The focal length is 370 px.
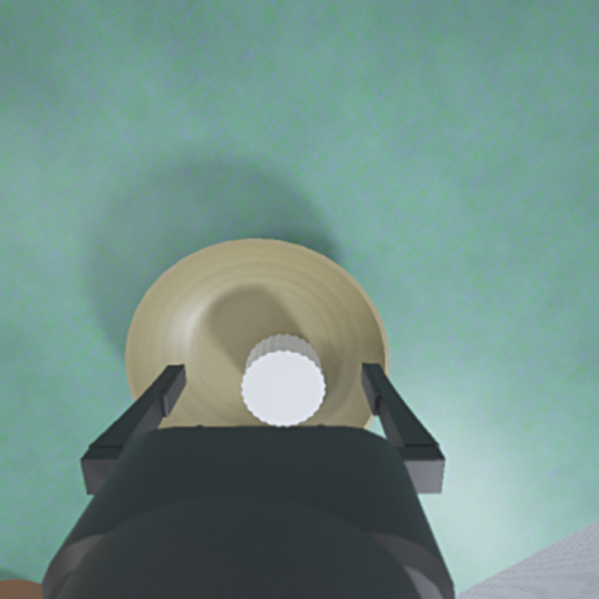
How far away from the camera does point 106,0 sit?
209mm

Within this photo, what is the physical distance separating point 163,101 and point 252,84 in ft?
0.18

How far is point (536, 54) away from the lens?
0.744ft

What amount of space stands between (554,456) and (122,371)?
0.34m

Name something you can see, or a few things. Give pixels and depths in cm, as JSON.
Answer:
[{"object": "cap", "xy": [283, 380], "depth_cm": 23.8}, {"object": "bowl", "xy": [246, 311], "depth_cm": 25.7}]

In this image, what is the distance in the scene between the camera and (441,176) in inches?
9.56

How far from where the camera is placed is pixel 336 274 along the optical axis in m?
0.22

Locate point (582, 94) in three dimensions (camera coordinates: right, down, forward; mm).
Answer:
(172, -125, 234)

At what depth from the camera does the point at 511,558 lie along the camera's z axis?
331 millimetres

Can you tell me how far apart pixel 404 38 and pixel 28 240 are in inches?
10.55

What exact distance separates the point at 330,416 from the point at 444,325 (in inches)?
4.10

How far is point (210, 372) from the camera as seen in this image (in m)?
0.27

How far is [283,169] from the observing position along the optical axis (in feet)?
0.78

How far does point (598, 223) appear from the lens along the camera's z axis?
25.5cm

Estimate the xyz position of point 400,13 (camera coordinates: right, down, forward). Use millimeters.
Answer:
(58, -165, 218)
